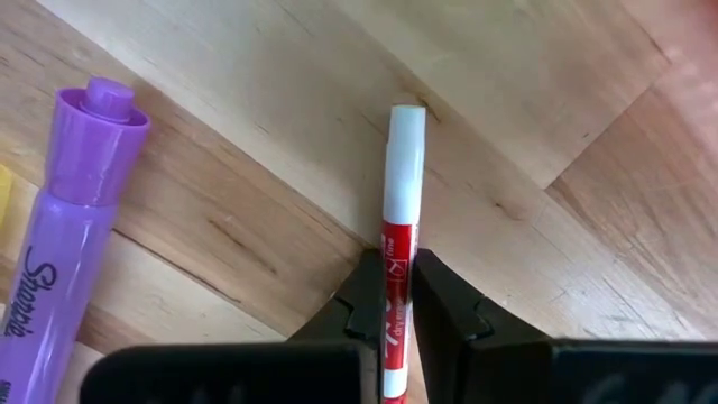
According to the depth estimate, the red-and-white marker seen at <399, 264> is 8.9 centimetres from the camera.
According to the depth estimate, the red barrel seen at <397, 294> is 9.2 centimetres from the camera.
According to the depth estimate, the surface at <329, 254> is 9.0 centimetres from the camera.
